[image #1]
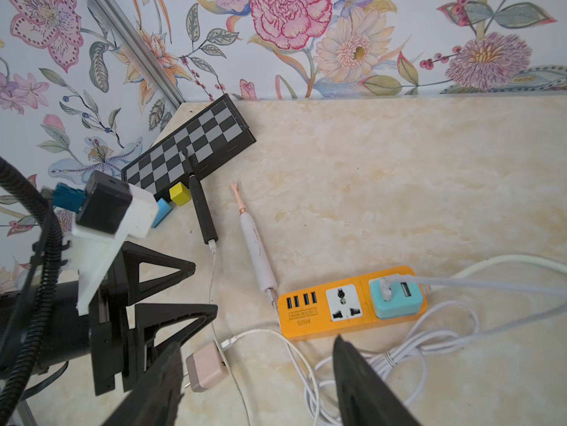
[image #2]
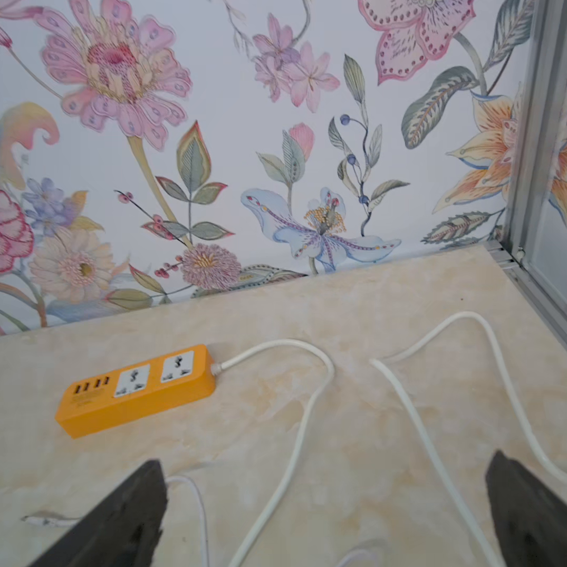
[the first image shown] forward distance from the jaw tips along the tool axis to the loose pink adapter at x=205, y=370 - 14.4 centimetres
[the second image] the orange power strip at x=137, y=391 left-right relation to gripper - left
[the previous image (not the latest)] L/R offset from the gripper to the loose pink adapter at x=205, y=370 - left by 7.0 centimetres
